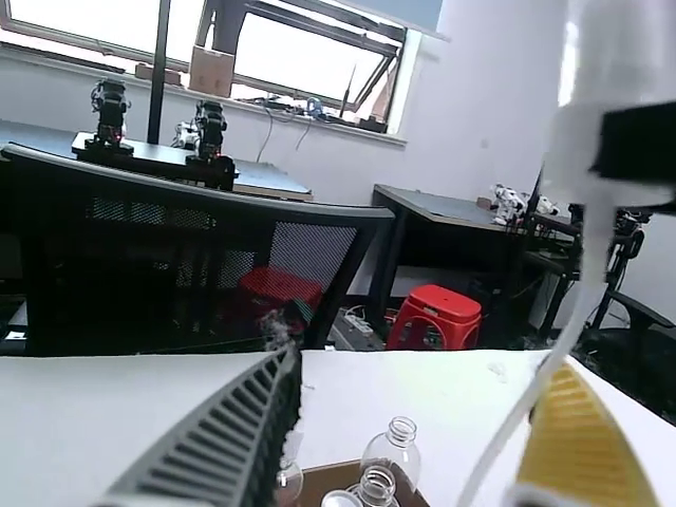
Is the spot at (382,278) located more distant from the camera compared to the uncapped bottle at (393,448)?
Yes

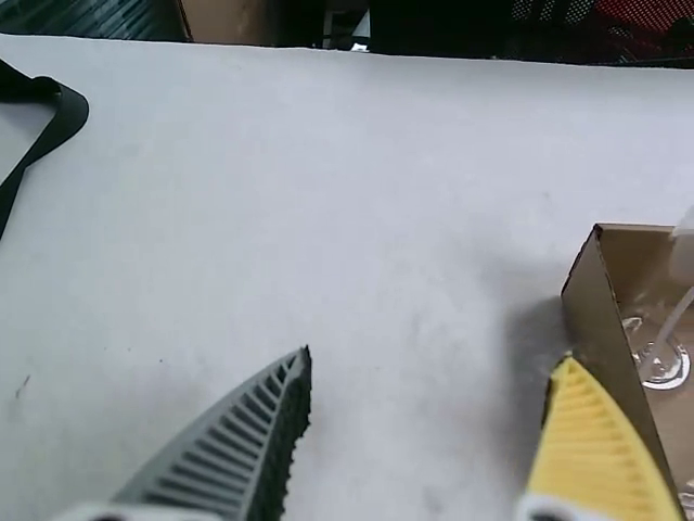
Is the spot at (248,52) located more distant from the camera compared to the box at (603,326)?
Yes

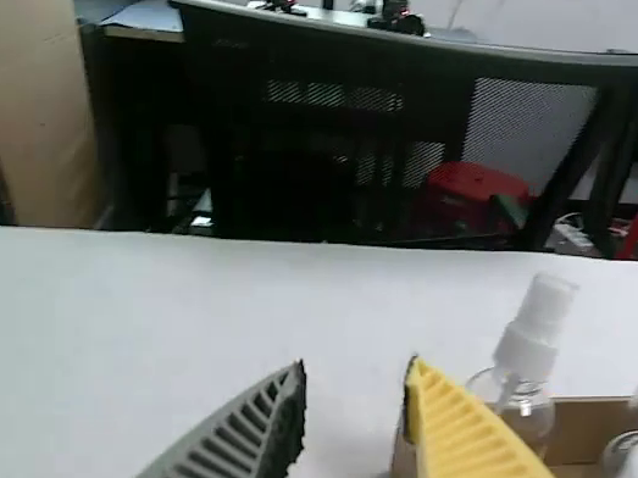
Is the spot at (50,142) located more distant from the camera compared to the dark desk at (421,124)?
Yes

